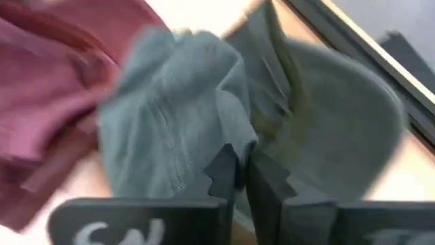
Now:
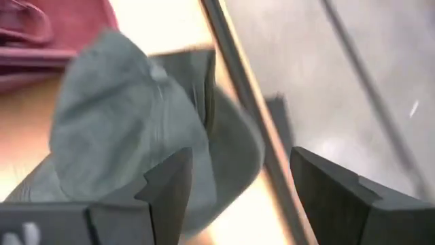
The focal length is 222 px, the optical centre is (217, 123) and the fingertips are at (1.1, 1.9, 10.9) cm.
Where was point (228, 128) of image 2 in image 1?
[327, 87]
